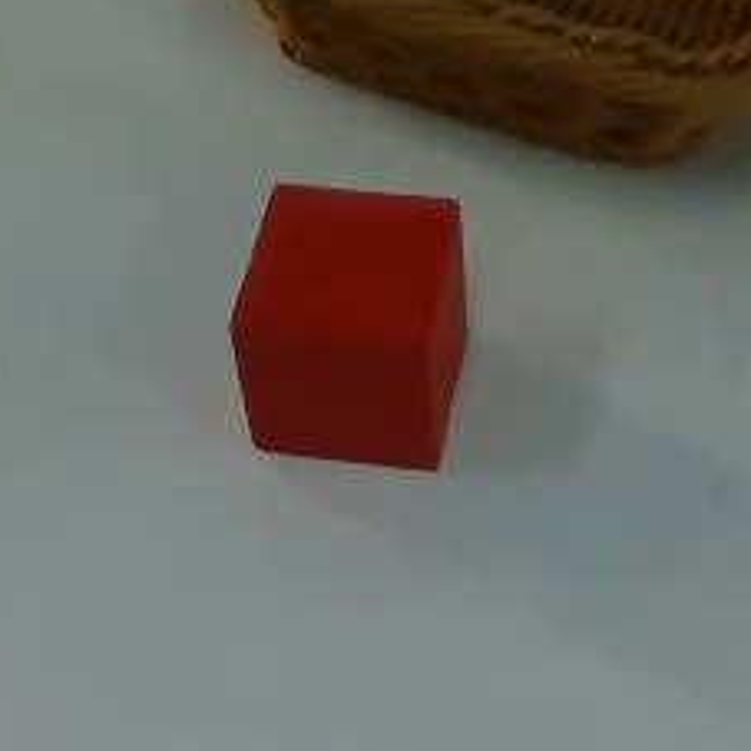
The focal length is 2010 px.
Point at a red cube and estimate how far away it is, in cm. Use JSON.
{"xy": [349, 309], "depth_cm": 47.0}
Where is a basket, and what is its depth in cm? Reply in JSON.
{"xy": [630, 38], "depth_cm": 50.8}
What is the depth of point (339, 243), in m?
0.484
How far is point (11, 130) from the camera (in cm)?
59.6
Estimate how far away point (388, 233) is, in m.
0.485
